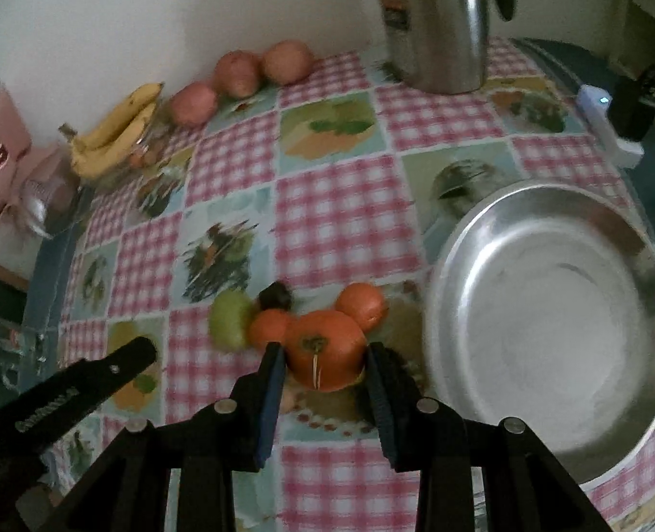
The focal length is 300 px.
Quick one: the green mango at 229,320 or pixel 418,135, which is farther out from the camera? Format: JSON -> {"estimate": "pixel 418,135"}
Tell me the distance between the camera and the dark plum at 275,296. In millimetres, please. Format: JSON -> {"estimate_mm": 222}
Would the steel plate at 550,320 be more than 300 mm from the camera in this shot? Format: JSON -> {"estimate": false}
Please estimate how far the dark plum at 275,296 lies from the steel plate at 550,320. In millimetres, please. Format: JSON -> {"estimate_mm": 214}
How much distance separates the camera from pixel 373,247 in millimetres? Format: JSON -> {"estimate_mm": 237}
